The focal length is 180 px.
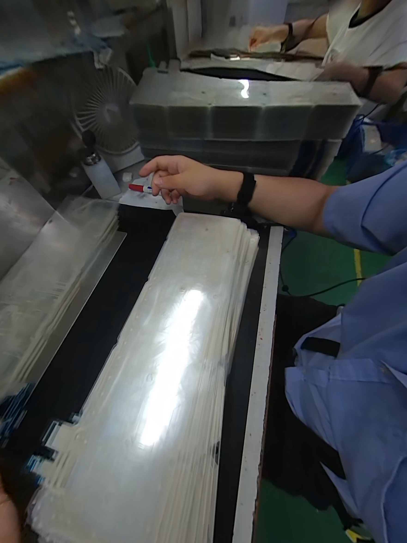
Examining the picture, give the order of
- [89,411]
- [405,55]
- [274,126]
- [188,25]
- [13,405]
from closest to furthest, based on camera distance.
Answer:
[89,411] → [13,405] → [274,126] → [405,55] → [188,25]

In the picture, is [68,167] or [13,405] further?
[68,167]

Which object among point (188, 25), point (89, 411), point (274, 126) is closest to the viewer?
point (89, 411)

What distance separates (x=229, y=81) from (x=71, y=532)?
0.726 m

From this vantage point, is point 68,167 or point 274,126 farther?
point 68,167

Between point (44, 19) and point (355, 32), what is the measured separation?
1168 mm

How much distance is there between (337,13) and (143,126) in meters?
1.404

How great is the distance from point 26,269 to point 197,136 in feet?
1.400

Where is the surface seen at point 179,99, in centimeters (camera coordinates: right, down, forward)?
(-5.0, -35.9, 38.3)

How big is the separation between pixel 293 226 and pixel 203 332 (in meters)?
0.307

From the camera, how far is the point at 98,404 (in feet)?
0.731

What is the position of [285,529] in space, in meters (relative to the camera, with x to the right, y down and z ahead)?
(0.144, 0.452, 0.322)

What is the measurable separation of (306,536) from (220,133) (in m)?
0.771

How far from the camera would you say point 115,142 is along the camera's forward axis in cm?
51.1

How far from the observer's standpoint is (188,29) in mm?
836

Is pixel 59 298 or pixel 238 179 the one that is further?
pixel 238 179

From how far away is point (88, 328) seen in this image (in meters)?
0.544

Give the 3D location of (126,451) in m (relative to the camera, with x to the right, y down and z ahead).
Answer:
(-0.084, 0.195, 0.199)

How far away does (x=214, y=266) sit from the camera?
1.031ft

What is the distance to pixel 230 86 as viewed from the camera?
39.8 cm

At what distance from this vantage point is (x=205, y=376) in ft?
0.768

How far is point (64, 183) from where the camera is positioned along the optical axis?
0.521 m

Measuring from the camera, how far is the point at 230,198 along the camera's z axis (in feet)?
1.214
